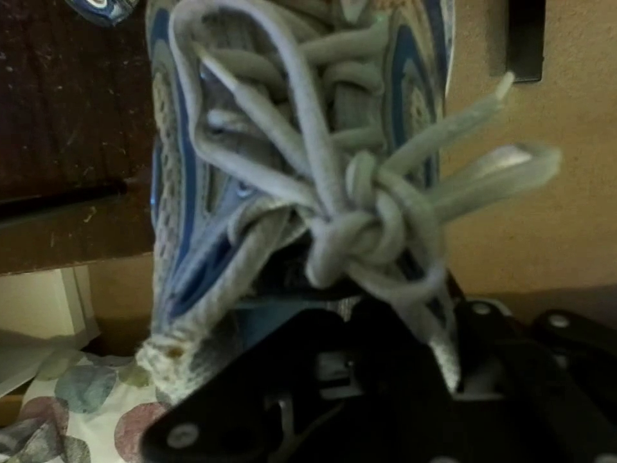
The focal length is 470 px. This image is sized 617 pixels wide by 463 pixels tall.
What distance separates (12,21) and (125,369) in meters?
0.849

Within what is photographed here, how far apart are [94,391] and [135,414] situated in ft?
0.395

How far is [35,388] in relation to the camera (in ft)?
3.543

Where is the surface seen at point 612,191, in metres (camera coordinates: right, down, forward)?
(0.714, -0.093, 1.073)

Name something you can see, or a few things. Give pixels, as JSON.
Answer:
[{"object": "tied laces", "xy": [342, 250]}]

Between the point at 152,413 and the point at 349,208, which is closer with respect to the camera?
the point at 349,208

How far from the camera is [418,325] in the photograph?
0.108 meters

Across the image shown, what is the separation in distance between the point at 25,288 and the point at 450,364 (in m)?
1.374

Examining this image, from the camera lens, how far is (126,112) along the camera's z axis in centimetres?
41.2

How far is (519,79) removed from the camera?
3.175 feet

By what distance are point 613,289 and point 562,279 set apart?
12.3 centimetres

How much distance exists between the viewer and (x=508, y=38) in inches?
37.67

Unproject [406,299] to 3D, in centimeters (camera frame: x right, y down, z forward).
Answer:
(2.2, 1.5, 10.4)

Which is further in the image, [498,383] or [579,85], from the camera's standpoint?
[579,85]

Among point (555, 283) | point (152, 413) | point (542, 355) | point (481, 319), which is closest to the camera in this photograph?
point (542, 355)

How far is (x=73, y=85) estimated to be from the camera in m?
0.416

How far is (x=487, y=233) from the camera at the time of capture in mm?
1161

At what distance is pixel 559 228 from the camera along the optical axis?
1.112m
